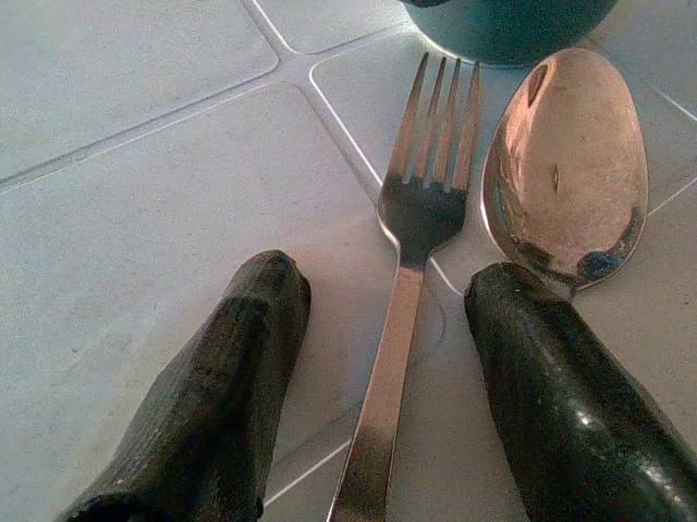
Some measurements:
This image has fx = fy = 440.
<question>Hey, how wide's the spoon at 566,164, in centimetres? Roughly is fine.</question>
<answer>about 4 centimetres</answer>
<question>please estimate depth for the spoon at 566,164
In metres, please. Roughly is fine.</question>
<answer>about 0.11 metres</answer>
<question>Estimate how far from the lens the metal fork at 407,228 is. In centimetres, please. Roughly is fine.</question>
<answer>about 11 centimetres</answer>
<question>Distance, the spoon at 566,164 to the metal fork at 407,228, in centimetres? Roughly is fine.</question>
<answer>about 4 centimetres</answer>
